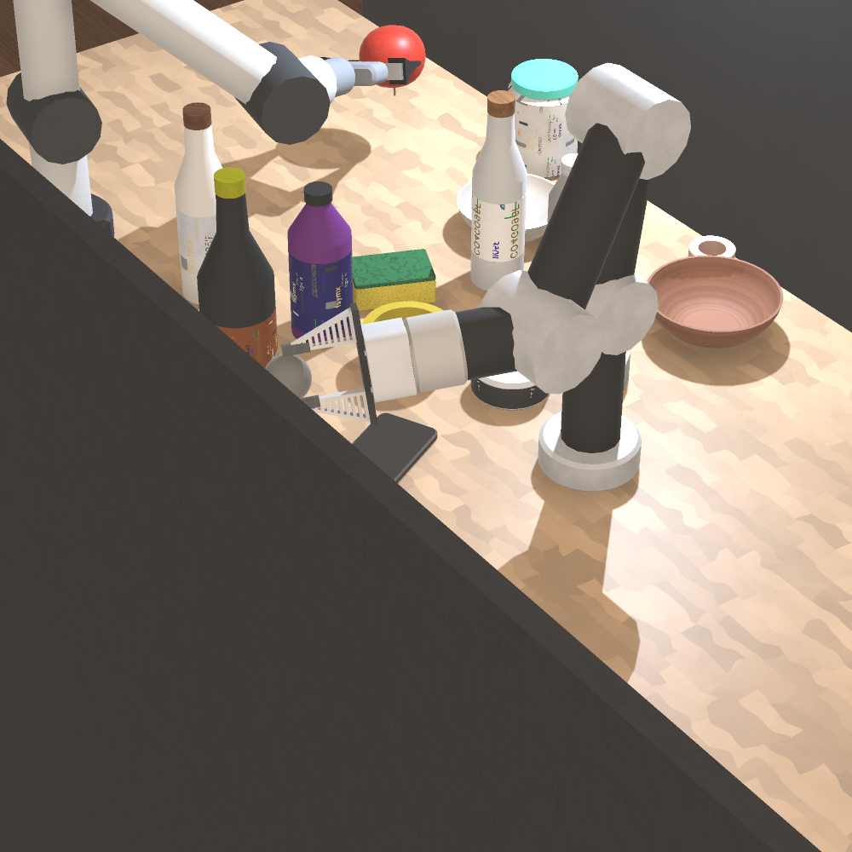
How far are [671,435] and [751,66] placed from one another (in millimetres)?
524

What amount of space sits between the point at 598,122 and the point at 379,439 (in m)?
0.440

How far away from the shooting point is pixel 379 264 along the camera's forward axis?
2466 mm

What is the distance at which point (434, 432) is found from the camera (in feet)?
7.439

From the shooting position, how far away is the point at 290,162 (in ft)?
8.906

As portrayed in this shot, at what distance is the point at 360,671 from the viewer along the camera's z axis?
151.3 cm

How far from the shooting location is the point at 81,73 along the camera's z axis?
2.894 meters

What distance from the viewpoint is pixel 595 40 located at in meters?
2.785

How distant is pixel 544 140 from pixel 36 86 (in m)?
0.612

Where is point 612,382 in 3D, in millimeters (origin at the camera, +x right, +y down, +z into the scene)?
(181, -43, 2150)

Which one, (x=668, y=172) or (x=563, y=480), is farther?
(x=668, y=172)

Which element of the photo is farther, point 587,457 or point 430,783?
point 587,457

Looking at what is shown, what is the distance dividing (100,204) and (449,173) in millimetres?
428

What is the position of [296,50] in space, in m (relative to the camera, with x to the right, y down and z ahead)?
(-0.173, -0.500, 2.946)

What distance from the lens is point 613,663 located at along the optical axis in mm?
2007

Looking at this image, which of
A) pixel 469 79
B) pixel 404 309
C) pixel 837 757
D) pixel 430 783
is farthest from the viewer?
pixel 469 79

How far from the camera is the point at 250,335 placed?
217.6cm
